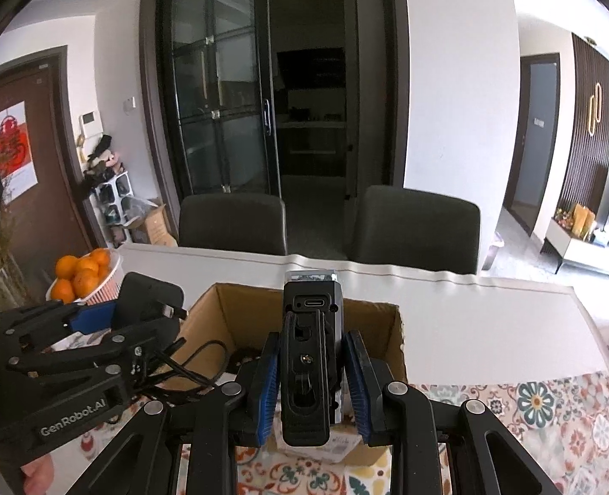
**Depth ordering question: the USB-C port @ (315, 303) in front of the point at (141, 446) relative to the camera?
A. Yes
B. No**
B

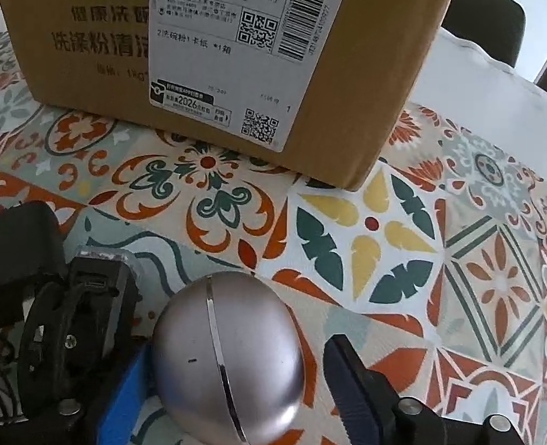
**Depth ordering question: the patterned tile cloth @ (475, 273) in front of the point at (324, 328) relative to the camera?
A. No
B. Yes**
A

